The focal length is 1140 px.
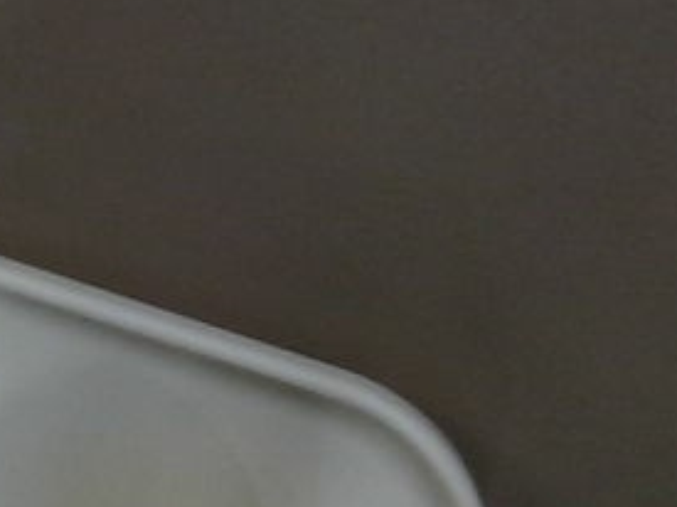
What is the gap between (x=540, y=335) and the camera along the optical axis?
19.2 cm

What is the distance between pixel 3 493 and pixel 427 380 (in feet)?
0.283

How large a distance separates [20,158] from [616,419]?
0.111 metres

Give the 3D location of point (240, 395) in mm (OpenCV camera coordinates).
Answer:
(-18, 25, 202)

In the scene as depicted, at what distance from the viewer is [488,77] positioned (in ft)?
0.591

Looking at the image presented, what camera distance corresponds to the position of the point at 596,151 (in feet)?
0.594

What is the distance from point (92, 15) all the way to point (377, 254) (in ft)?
0.205

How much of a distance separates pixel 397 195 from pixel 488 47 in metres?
0.028

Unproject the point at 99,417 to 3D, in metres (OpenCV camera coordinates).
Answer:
(-0.044, 0.031, 0.208)

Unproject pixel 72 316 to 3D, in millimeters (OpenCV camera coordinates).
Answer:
(-48, 11, 203)

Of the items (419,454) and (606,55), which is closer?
(606,55)

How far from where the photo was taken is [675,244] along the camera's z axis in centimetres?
18.4

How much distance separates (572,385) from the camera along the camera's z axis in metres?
0.193

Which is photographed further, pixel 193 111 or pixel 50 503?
pixel 50 503

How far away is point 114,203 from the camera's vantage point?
0.197 m

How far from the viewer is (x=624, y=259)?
186 mm

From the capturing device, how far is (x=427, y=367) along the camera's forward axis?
0.644 ft

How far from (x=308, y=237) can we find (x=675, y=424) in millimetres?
67

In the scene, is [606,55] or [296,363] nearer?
[606,55]

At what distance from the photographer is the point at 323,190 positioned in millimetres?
190

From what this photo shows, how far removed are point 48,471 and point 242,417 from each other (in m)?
0.041
